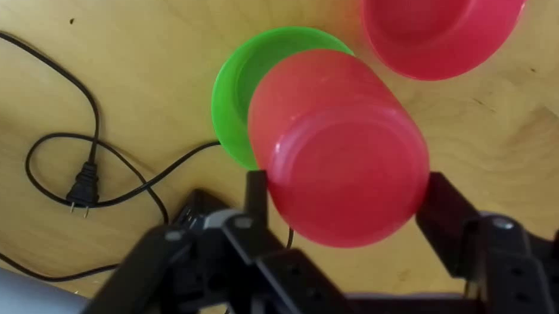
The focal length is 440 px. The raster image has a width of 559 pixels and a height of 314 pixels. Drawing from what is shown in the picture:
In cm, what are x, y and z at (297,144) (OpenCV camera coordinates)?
(0.6, -0.4, 14.1)

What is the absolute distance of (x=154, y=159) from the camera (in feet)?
1.24

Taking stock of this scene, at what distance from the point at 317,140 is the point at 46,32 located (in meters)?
0.28

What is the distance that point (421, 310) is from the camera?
94 mm

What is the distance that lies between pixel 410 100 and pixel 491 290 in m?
0.32

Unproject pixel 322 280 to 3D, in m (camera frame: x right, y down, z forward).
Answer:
(0.009, 0.026, 0.093)

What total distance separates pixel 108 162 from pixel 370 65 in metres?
0.24

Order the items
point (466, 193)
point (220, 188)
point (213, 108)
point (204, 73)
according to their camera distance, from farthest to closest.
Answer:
1. point (466, 193)
2. point (220, 188)
3. point (204, 73)
4. point (213, 108)

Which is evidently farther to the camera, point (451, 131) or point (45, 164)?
point (451, 131)

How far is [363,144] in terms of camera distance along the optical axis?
0.467 feet

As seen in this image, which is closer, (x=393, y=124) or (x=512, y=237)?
(x=512, y=237)

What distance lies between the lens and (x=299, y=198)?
5.80 inches

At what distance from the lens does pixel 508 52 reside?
0.38m

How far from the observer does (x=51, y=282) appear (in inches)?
16.48

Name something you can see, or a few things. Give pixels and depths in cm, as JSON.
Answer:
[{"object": "bowl", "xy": [229, 106], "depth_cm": 32.3}]

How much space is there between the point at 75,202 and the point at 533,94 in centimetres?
41.7

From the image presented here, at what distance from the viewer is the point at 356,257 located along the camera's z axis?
458mm

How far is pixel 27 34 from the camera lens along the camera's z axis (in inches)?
12.58
